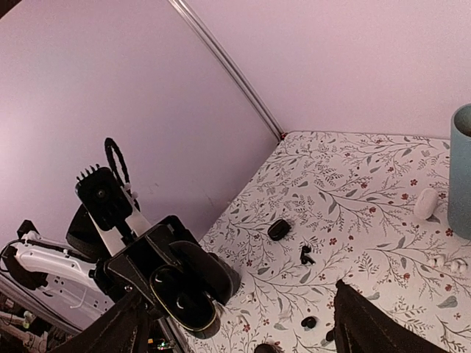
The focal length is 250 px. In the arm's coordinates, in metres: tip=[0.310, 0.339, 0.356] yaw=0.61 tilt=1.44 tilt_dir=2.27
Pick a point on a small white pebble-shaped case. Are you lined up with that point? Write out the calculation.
Small white pebble-shaped case: at (427, 200)
Where the gripper would land, going straight down: below the image
Gap right in the image ≈ 0.192 m
Gap up in the image ≈ 0.224 m
Image right, in the arm's axes = (cos(yaw), sin(yaw)) = (cos(0.61), sin(0.61)) = (0.820, 0.573)
Image up, in the arm's axes = (-sin(yaw), cos(yaw)) = (-0.573, 0.820)
Move = gap right × image right + gap up × image up = 0.192 × (0.820, 0.573) + 0.224 × (-0.573, 0.820) = (0.029, 0.294) m
New position = tip + move = (0.310, 0.339) + (0.029, 0.294) = (0.339, 0.633) m
Length of the move = √(0.029² + 0.294²) = 0.295 m
Lined up (within 0.02 m)? 0.295 ≥ 0.02, so no
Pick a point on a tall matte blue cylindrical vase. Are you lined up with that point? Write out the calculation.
Tall matte blue cylindrical vase: at (455, 206)
Where the gripper would land, going straight down: below the image
Gap right in the image ≈ 0.204 m
Gap up in the image ≈ 0.148 m
Image right, in the arm's axes = (cos(yaw), sin(yaw)) = (cos(0.61), sin(0.61)) = (0.820, 0.573)
Image up, in the arm's axes = (-sin(yaw), cos(yaw)) = (-0.573, 0.820)
Move = gap right × image right + gap up × image up = 0.204 × (0.820, 0.573) + 0.148 × (-0.573, 0.820) = (0.082, 0.238) m
New position = tip + move = (0.310, 0.339) + (0.082, 0.238) = (0.392, 0.577) m
Length of the move = √(0.082² + 0.238²) = 0.252 m
Lined up (within 0.02 m)? 0.252 ≥ 0.02, so no
